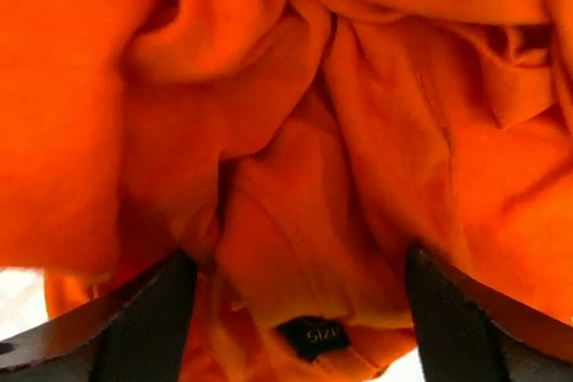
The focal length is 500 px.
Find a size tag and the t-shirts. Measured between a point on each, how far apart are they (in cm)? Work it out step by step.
Size tag: pixel (313, 336), depth ≈ 13.5 cm
T-shirts: pixel (309, 99), depth ≈ 13.9 cm
Offset across the image ≈ 6.5 cm
Depth offset = 13.9 - 13.5 = 0.4 cm
Straight-line distance = √(offset across the image² + depth offset²) = √(6.5² + 0.4²) = 6.5 cm
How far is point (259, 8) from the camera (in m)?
0.120
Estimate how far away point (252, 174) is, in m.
0.129
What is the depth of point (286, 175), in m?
0.130
